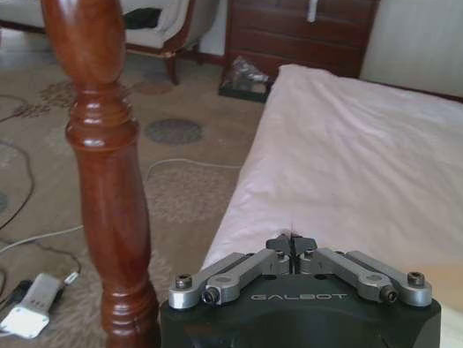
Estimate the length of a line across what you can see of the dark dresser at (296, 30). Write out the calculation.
Physical span ≈ 113.4 cm
Endpoints: (227, 21), (368, 41)
Span in pixels = √((368 - 227)² + (41 - 21)²) = 142 px
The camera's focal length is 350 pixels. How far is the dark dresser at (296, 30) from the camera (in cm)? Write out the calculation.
Depth = focal length · physical span / span in pixels = 350 · 113.4 / 142 = 279.5 cm
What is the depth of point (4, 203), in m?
1.446
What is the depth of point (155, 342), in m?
0.659
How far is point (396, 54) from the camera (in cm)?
323.6
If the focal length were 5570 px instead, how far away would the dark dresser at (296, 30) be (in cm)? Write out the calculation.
Depth = focal length · physical span / span in pixels = 5570 · 113.4 / 142 = 4448.2 cm
